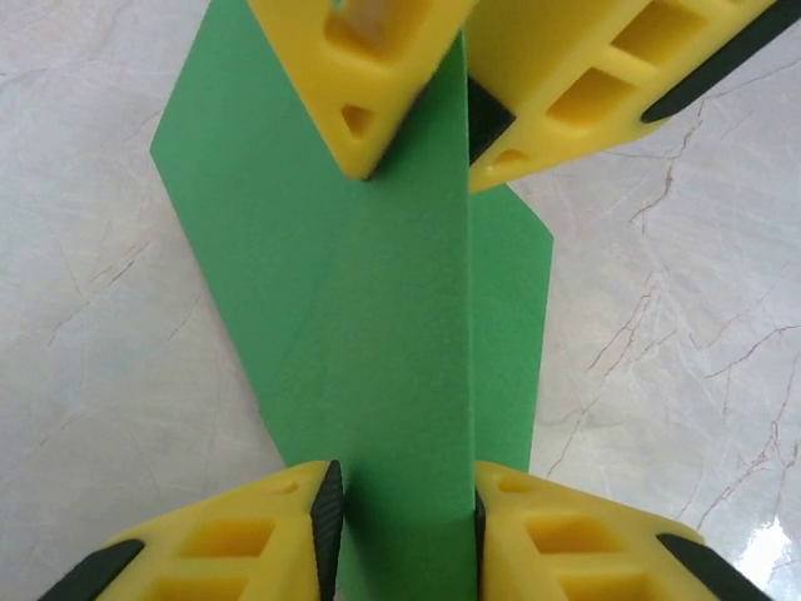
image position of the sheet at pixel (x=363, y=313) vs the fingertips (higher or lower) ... higher
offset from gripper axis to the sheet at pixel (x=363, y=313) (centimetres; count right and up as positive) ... (-0.6, 3.0)
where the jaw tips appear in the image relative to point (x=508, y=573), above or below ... above
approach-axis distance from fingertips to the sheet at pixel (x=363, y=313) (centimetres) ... 1.3
